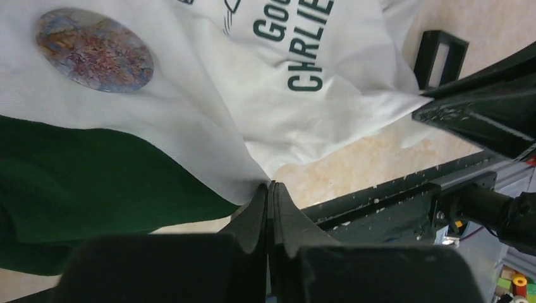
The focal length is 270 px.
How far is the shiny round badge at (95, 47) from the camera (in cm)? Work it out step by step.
True size ≈ 4.5 cm
Opposite edges: (78, 82), (110, 18)
Apparent size = √((110 - 78)² + (82 - 18)²) = 72 px
Distance = focal length · true size / apparent size = 270 · 4.5 / 72 = 16.9 cm
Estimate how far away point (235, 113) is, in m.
0.225
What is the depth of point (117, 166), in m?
0.194
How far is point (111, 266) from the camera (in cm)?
3.1
